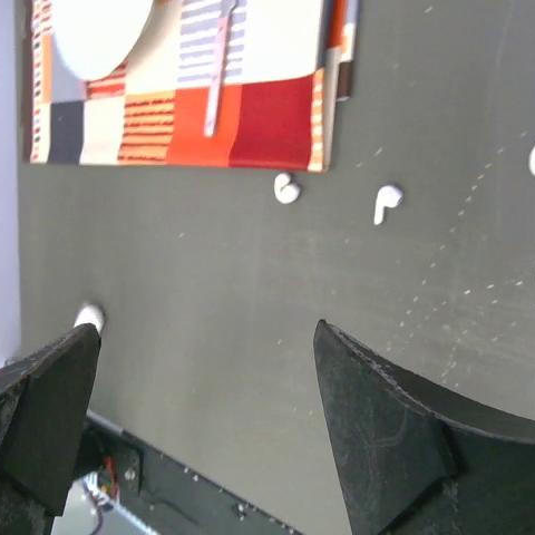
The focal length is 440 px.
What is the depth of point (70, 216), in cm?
65.4
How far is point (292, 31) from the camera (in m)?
0.388
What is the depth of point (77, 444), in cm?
12.2
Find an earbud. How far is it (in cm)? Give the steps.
Position in the image: (389, 195)
Edges: (375, 212), (398, 187)
Span in the image = √((398 - 375)² + (212 - 187)²) = 34 px
Physical span ≈ 2.6 cm
Distance = focal length × physical span / span in the image = 440 × 2.6 / 34 = 33.6 cm
